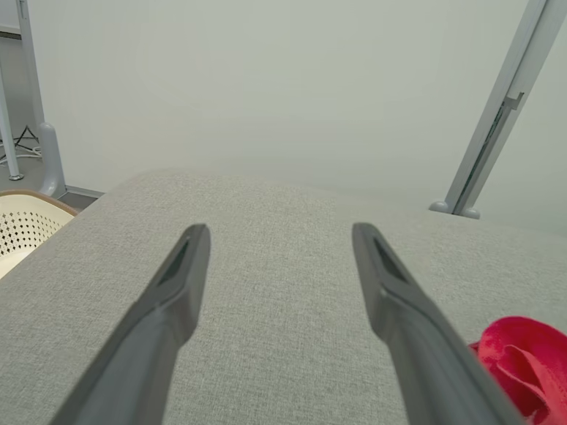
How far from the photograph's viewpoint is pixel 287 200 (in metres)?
0.455

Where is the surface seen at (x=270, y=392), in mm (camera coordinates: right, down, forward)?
(-8, 114, 227)

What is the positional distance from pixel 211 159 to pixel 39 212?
1.349 ft

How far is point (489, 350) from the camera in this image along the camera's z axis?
23.9cm

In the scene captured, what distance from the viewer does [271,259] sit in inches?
13.32

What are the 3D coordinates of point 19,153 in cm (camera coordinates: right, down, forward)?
(-95.2, -21.4, 127.9)

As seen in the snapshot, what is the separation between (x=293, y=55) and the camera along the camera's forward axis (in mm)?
704

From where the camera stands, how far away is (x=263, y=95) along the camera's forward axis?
0.754 m

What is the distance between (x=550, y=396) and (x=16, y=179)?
1404 millimetres

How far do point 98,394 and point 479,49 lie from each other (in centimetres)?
79.0

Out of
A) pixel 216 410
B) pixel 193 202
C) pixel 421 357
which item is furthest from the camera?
pixel 193 202

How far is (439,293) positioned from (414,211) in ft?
0.589

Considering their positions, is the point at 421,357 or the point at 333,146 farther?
the point at 333,146

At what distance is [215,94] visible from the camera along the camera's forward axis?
2.517 ft

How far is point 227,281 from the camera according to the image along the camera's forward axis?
1.003ft

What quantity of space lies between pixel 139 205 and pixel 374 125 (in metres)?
0.525

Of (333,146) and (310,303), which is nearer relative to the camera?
(310,303)

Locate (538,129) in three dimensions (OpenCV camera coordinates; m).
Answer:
(0.518, -0.168, 0.701)

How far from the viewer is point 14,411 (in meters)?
0.204

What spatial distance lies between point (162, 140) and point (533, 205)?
2.832 ft

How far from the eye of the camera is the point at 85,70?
782 mm

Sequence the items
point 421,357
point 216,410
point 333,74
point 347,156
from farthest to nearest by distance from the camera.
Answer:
point 347,156 → point 333,74 → point 216,410 → point 421,357
